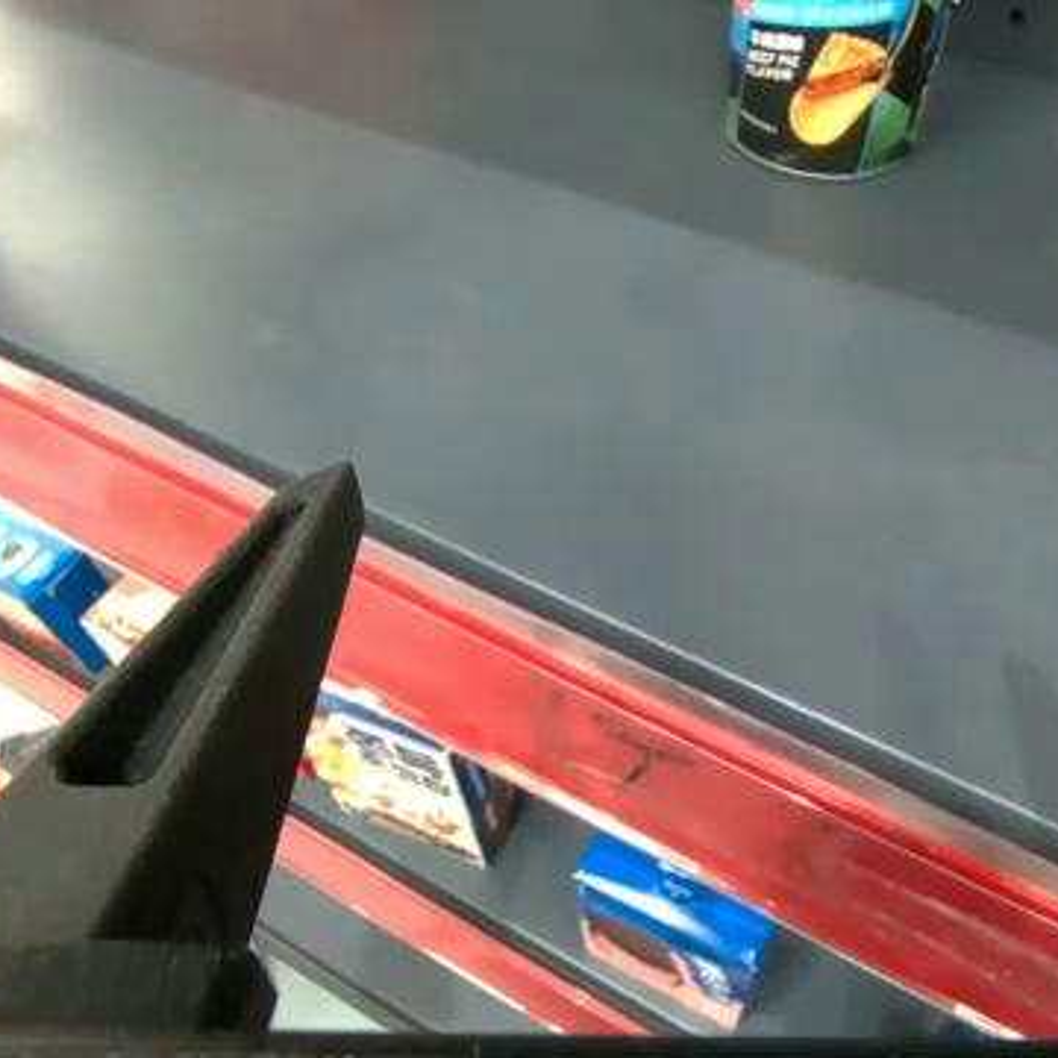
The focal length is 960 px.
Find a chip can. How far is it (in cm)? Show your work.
Location: (830, 57)
Opposite edges: (730, 89), (927, 89)
Apparent size = 927 - 730 = 197 px
Actual size: about 7.0 cm
Depth = focal length * actual size / apparent size = 960 * 7.0 / 197 = 34.1 cm
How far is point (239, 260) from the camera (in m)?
0.303
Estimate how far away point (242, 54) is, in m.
0.378
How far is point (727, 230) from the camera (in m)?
0.327
